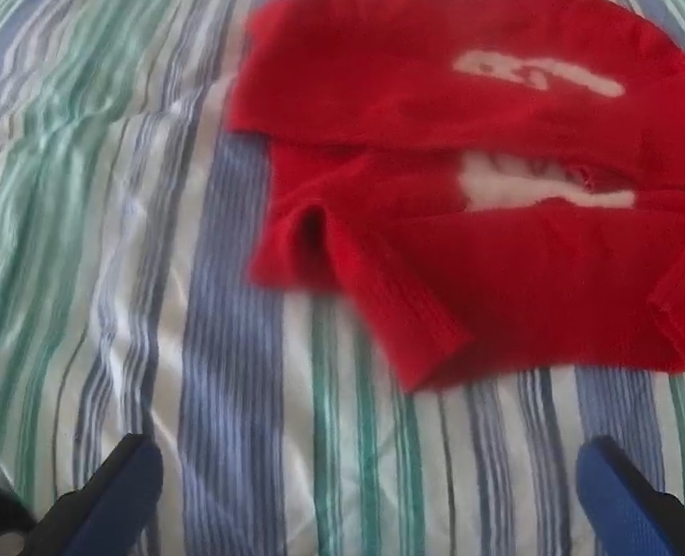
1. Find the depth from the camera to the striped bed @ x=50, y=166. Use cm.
29.6 cm.
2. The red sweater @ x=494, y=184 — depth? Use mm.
282 mm.
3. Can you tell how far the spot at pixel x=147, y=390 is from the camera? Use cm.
22.7 cm.
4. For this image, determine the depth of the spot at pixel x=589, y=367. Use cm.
23.5 cm.
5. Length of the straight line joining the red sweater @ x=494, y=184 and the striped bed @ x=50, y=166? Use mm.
297 mm.
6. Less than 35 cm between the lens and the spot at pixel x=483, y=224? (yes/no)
Yes.
